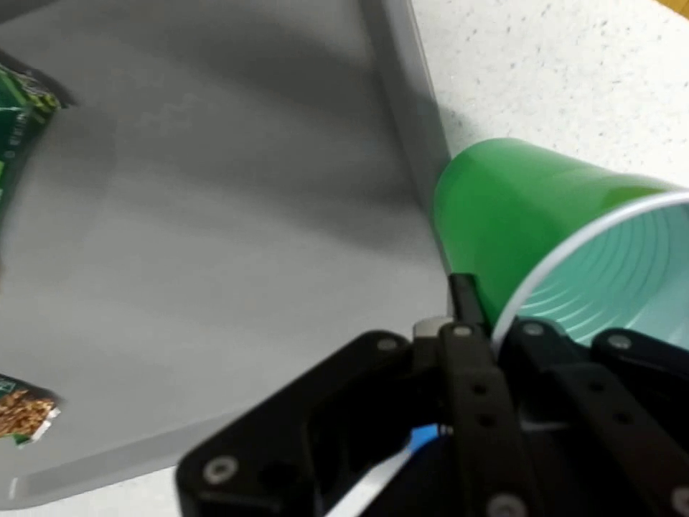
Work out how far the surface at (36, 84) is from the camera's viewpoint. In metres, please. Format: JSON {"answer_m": 0.230}
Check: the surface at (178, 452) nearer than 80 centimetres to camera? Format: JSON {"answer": true}
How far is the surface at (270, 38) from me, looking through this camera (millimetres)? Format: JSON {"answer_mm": 231}
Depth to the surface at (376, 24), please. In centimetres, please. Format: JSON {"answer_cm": 22.4}
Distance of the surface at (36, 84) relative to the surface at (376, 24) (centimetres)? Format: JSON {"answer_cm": 14.7}
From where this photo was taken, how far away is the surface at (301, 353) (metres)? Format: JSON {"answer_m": 0.350}
